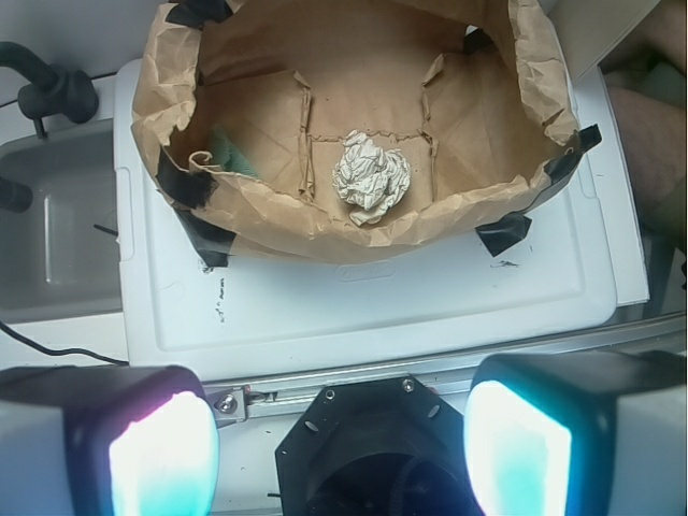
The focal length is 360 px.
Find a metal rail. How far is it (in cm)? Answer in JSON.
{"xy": [450, 371], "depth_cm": 28.8}
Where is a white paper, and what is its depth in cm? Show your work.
Position in the image: (373, 177)
Endpoints: (350, 217), (383, 149)
Span in the image = sqrt((383 - 350)^2 + (217 - 149)^2) = 76 px
Real span: about 5.8 cm
Depth = focal length * real span / span in the image = 360 * 5.8 / 76 = 27.5 cm
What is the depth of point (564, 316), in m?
0.288
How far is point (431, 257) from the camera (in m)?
0.296
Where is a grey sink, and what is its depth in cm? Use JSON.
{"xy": [53, 227], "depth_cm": 39.2}
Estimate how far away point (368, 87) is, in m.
0.309
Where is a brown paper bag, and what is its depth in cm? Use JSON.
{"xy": [162, 96], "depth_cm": 19.9}
